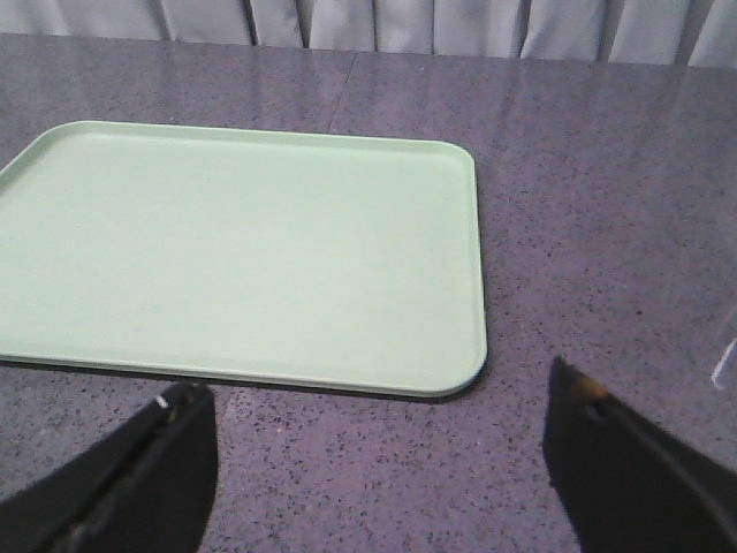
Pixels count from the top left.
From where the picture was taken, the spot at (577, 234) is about 41.8 cm away.
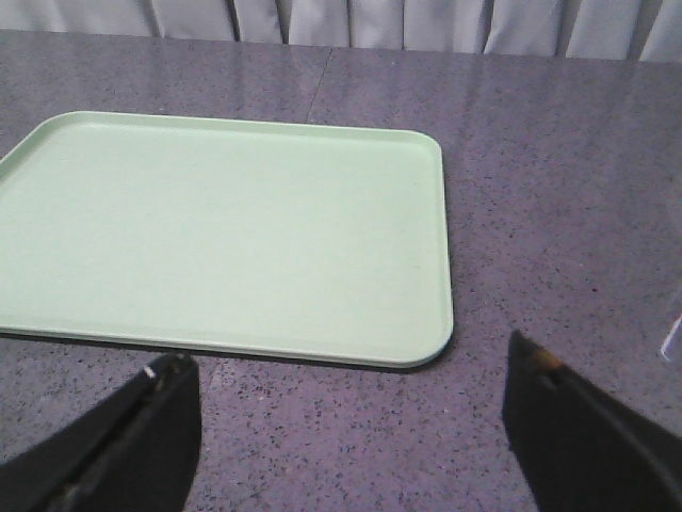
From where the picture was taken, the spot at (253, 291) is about 35.1 cm away.
